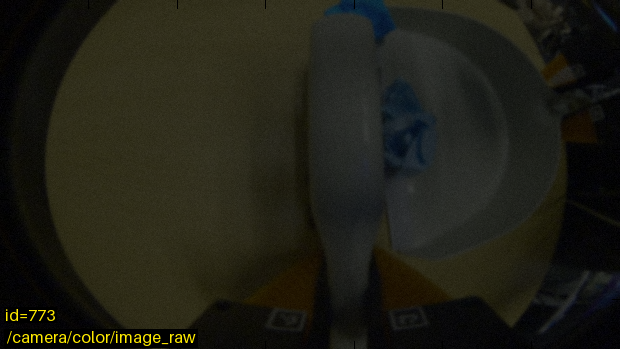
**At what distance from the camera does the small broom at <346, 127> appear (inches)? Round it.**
4 inches

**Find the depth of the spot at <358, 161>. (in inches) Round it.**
4 inches

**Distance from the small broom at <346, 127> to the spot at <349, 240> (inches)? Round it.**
2 inches

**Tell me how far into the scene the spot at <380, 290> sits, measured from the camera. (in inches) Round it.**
3 inches

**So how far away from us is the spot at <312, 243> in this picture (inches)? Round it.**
6 inches

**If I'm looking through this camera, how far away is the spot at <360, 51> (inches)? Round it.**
4 inches

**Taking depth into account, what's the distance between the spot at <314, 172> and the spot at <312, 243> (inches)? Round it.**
3 inches

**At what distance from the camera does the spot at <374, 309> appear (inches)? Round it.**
3 inches

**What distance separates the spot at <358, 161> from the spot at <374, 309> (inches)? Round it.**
3 inches

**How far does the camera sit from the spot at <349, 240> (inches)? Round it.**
4 inches

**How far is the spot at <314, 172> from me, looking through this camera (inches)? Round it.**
4 inches

